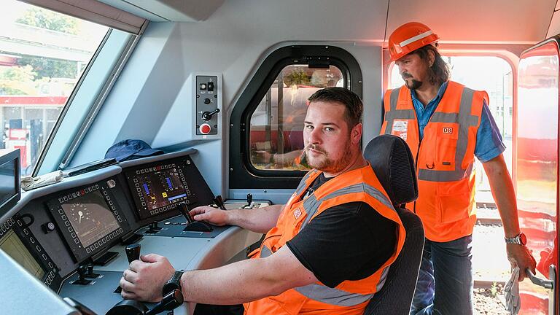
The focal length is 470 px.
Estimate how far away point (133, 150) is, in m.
2.820
